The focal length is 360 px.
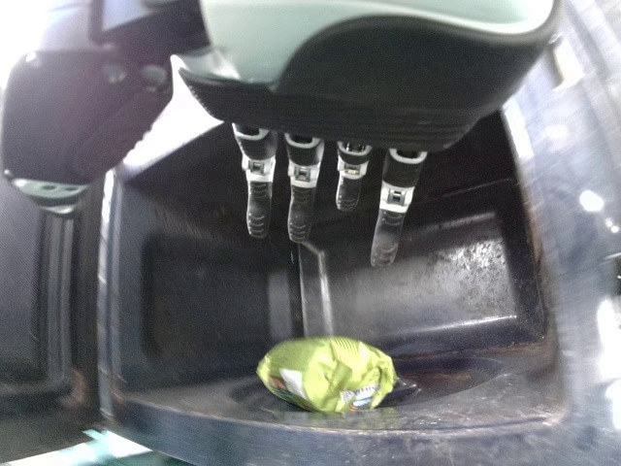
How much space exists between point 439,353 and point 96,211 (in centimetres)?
38.9

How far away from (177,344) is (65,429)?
0.132m

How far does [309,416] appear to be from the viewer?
7.05 inches

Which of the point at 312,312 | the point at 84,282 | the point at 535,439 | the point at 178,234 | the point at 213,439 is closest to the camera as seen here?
the point at 535,439

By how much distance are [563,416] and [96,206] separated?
0.350m

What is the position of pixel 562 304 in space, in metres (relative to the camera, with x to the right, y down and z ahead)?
(0.080, 0.027, 0.113)

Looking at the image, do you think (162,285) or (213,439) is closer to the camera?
(213,439)

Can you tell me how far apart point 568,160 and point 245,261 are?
0.376 m

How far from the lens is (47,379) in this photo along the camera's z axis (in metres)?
0.198

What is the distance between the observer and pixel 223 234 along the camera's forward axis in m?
0.403

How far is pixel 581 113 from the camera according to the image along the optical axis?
4.36 inches

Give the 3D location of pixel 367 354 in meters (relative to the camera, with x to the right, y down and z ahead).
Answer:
(0.018, 0.079, 0.217)

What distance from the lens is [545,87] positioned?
12.0 cm

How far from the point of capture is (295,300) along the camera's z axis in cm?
48.1

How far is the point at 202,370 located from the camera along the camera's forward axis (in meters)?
0.324

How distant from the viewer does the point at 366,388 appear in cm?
20.7

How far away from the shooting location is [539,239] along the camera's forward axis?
4.79 inches

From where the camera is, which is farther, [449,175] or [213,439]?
[449,175]

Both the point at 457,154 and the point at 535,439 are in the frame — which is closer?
the point at 535,439

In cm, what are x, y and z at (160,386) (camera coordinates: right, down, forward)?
(-15.3, 13.8, 27.6)

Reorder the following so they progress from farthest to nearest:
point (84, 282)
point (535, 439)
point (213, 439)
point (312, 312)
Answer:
point (312, 312), point (84, 282), point (213, 439), point (535, 439)

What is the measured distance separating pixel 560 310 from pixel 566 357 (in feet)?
0.057

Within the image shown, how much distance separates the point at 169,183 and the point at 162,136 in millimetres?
51
